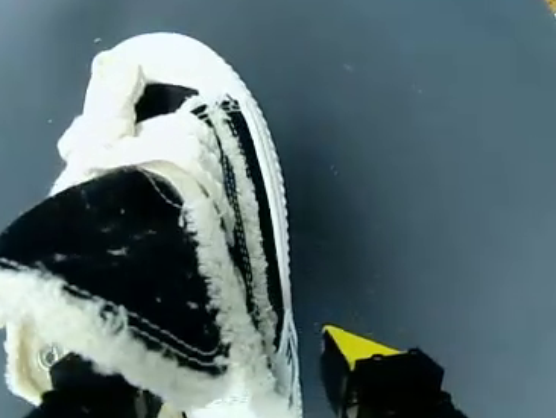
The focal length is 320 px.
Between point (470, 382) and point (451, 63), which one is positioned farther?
point (451, 63)

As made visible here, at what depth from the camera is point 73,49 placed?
19.1cm

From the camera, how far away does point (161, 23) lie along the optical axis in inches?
7.60

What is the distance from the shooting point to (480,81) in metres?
0.191

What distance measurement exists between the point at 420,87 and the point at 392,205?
0.084m

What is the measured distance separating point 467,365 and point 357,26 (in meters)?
0.243

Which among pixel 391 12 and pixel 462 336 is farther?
pixel 391 12

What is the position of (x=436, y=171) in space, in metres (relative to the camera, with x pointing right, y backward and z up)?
(0.101, -0.183, 0.023)

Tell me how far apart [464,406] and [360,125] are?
0.209 meters

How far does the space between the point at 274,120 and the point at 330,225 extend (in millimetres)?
69

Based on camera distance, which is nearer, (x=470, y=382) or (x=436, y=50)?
(x=470, y=382)

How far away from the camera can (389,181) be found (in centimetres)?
18.2

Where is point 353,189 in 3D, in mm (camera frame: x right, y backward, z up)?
(44, -181, 11)

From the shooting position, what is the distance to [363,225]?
0.179m

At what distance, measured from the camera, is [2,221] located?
0.177 metres

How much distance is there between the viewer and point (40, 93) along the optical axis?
0.187 meters

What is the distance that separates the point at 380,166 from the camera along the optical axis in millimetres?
183
